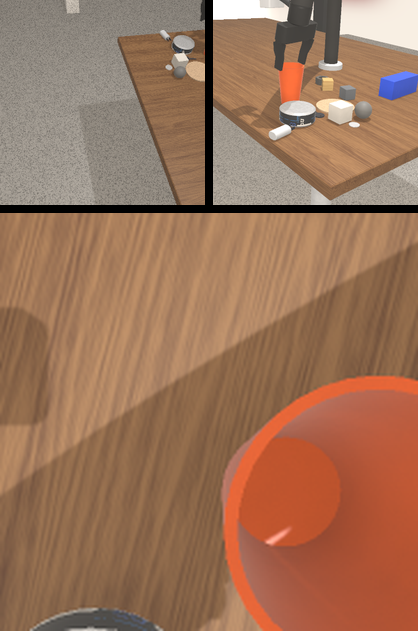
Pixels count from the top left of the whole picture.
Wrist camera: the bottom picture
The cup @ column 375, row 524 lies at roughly 21.1 cm from the camera.
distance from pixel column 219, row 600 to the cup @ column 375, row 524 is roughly 6.9 cm
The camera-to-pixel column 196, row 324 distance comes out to 24.5 cm.
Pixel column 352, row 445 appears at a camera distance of 21.4 cm.
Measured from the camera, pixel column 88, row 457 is 24.0 cm away.
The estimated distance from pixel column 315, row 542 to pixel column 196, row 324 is 9.3 cm.
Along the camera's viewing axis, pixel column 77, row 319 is 24.1 cm out.
